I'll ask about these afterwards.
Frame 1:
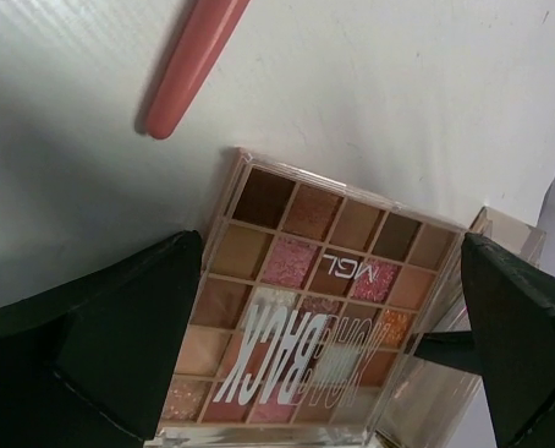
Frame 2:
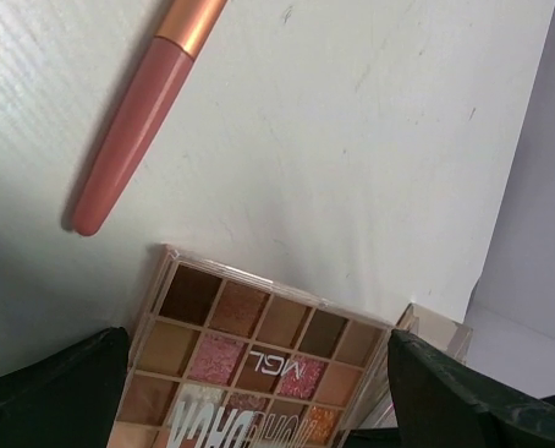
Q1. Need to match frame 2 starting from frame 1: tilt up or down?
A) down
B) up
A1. B

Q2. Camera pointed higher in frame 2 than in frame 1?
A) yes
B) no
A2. A

